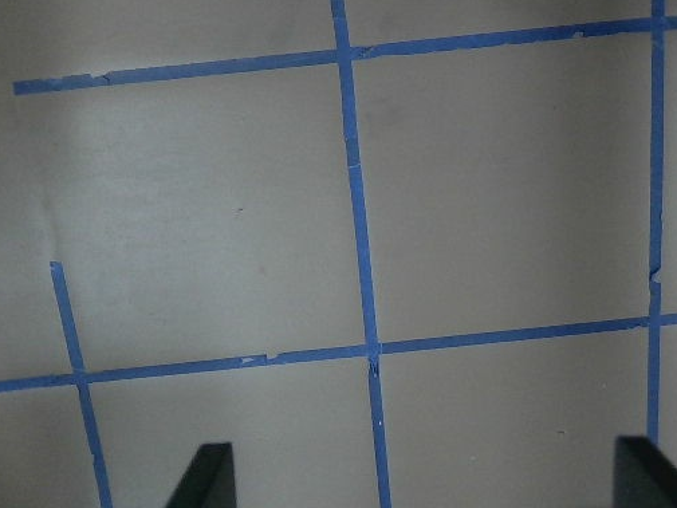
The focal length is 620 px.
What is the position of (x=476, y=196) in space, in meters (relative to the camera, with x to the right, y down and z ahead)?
(0.109, -0.046, 0.486)

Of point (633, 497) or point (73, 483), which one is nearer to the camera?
point (633, 497)

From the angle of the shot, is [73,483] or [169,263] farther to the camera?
[73,483]

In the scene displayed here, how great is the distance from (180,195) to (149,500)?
10.94 inches

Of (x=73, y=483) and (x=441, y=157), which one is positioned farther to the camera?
(x=73, y=483)

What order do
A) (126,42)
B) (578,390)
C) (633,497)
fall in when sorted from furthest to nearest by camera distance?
(578,390)
(126,42)
(633,497)

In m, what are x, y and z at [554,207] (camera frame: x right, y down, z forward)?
(0.172, -0.037, 0.487)

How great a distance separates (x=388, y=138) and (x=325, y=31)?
0.092 metres

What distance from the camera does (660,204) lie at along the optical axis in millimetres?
483

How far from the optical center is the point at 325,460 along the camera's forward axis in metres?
0.554

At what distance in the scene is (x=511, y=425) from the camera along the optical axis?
539 millimetres

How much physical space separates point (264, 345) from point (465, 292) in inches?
6.77

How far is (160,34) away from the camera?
46.2cm

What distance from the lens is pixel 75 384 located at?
0.541 metres

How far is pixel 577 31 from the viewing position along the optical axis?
0.451 metres

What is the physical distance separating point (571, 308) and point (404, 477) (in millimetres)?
208

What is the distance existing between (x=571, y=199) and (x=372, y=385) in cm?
22.5

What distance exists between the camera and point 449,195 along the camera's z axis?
0.487 meters

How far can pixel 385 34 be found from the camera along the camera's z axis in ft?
1.496

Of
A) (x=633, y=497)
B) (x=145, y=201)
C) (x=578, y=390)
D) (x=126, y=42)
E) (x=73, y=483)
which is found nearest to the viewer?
(x=633, y=497)

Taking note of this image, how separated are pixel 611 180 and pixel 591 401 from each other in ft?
0.631

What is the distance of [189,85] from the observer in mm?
471

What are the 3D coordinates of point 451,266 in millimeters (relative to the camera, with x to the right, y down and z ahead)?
(91, 10, 502)
